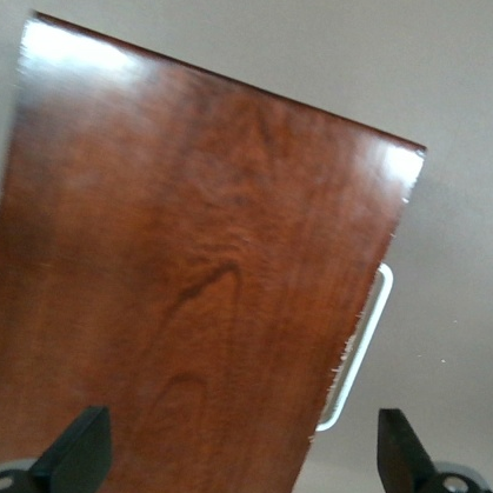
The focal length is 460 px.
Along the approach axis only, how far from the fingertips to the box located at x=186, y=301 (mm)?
I'd say 155mm.

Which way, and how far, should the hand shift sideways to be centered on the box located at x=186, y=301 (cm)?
4.9cm to the left.

